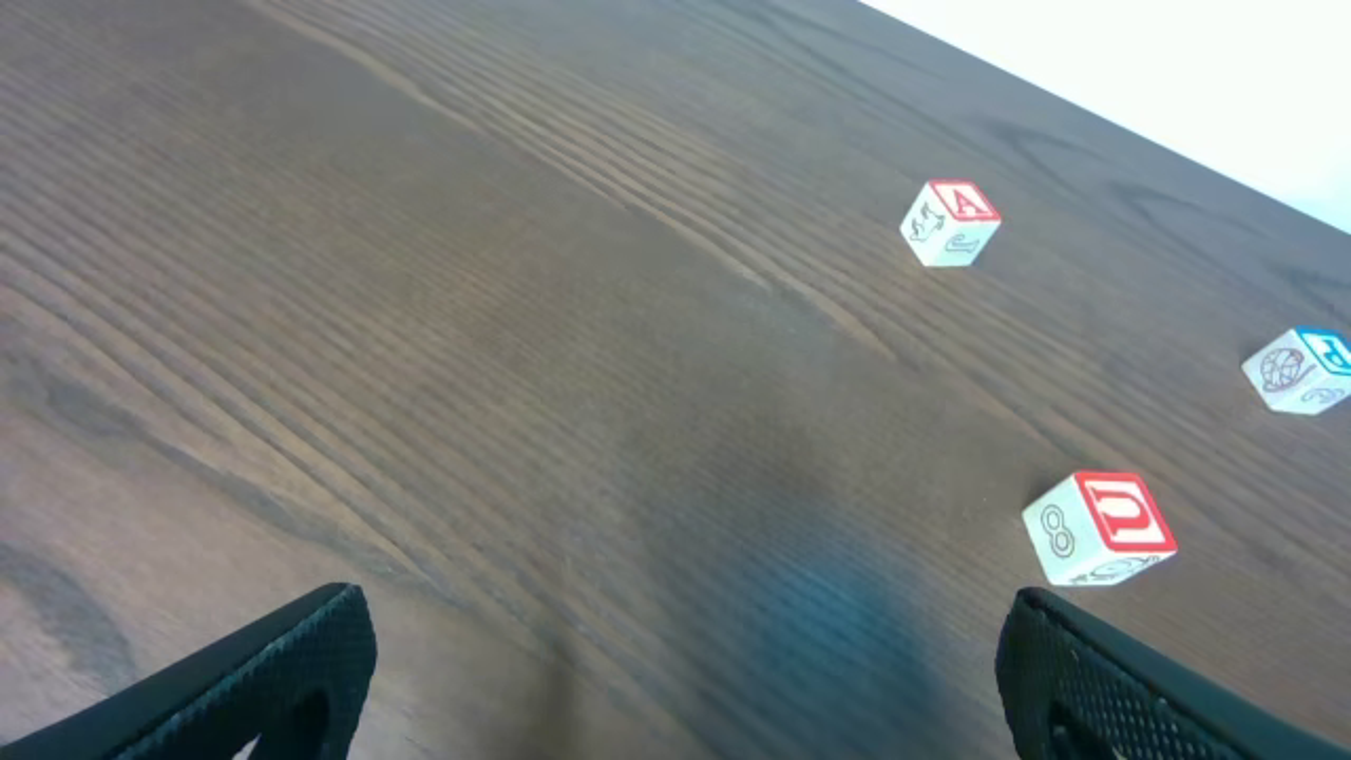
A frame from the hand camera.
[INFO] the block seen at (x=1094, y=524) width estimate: 0.043 metres
